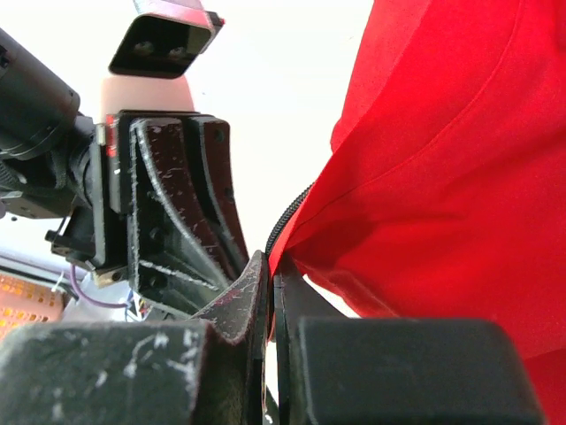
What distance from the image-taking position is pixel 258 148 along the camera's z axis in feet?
1.546

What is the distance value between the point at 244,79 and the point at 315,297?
1.931 feet

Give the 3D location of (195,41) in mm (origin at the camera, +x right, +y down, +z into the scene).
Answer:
(-42, -85, 168)

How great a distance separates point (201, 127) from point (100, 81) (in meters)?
0.052

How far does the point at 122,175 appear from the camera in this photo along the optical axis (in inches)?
6.68

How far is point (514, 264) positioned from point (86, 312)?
731 mm

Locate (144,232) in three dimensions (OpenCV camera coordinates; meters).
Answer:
(-0.073, 0.009, 0.181)

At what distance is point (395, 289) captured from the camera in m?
0.156

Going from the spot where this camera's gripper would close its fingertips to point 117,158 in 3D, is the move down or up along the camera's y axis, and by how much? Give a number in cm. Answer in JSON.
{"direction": "up", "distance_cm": 4.8}

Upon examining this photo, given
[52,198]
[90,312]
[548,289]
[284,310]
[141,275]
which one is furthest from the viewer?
[90,312]

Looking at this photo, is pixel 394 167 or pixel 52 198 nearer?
pixel 394 167

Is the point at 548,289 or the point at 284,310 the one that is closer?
the point at 284,310

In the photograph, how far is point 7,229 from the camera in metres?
0.708

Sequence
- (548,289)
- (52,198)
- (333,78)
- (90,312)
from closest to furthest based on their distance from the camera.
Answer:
(548,289) < (52,198) < (333,78) < (90,312)

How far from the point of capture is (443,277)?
0.518ft

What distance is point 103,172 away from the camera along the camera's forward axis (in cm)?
17.5

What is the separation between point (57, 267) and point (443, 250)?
0.840m

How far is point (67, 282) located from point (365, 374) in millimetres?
881

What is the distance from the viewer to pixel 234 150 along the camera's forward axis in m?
0.524

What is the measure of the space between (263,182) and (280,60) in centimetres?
23.5

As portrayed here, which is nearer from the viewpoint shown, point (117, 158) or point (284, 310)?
point (284, 310)

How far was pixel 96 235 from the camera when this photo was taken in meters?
0.188

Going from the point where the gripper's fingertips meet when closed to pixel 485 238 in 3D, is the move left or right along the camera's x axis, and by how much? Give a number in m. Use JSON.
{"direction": "right", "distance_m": 0.100}

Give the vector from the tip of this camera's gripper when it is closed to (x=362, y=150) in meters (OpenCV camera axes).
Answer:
(0.043, -0.052, 0.021)

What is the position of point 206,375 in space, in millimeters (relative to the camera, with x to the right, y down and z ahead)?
(-7, 15, 31)

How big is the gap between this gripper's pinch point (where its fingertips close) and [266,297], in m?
0.053

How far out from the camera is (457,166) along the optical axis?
172mm
